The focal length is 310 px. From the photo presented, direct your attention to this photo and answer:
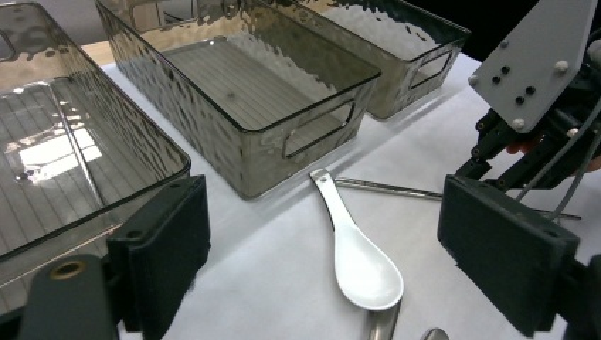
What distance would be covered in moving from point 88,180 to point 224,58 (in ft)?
0.742

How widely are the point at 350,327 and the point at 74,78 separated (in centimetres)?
34.8

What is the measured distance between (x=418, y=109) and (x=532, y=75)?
0.198 metres

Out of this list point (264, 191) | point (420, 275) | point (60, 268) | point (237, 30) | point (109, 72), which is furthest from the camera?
point (237, 30)

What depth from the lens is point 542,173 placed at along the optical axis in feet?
0.702

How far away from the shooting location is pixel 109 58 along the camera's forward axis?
37.1 cm

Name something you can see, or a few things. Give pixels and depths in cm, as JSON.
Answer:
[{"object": "chopstick", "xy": [386, 187], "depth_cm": 28.3}, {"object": "spoon", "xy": [359, 258], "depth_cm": 23.0}]

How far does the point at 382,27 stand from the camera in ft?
1.505

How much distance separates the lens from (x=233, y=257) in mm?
220

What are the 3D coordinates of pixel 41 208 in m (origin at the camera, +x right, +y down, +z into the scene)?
(-0.187, 0.028, 0.221)

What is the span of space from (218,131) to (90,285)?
0.587 feet

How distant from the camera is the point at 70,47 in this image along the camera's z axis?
0.254 m

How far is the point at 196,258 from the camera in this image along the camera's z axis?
0.088 metres

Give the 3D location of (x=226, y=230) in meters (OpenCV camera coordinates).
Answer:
(-0.056, 0.045, 0.233)

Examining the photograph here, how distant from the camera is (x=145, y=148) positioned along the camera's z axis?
0.749ft

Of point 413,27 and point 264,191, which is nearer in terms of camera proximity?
point 264,191

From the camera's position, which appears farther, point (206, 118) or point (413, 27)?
point (413, 27)

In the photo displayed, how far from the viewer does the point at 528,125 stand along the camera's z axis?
7.59 inches
